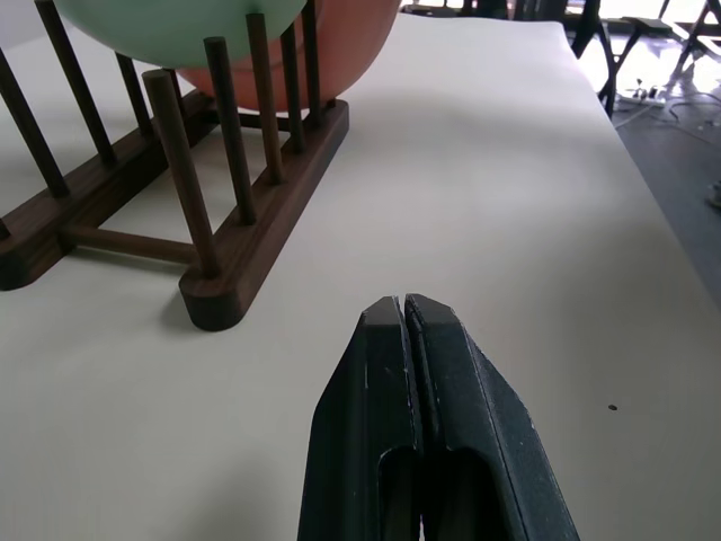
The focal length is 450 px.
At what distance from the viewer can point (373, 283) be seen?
0.686 ft

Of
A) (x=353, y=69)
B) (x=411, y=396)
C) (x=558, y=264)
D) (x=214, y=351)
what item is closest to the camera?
(x=411, y=396)

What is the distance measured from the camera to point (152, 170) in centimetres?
27.7

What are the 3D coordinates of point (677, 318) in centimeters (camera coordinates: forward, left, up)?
(19.4, -14.0, -2.0)

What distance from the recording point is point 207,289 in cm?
18.1

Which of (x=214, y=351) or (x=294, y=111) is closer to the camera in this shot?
(x=214, y=351)

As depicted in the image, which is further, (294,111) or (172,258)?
(294,111)

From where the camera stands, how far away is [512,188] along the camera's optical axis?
0.276 metres

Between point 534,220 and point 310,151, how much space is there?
0.455 ft

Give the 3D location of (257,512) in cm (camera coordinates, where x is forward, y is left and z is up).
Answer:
(13.0, 3.0, -7.1)

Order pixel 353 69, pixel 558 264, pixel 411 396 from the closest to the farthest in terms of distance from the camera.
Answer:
1. pixel 411 396
2. pixel 558 264
3. pixel 353 69

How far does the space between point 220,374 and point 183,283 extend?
4.2cm

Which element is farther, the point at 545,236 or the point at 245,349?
the point at 545,236

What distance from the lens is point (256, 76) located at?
0.684 ft

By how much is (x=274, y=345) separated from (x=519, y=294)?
11.2 cm

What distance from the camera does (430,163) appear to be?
299 millimetres

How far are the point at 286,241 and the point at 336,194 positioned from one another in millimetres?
52

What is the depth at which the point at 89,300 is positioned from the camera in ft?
0.647

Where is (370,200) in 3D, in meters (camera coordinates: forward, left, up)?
(0.264, -0.005, 0.043)

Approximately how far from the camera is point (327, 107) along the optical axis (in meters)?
0.323

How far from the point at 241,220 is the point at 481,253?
120mm

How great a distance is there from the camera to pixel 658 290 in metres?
0.208

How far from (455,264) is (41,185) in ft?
0.816
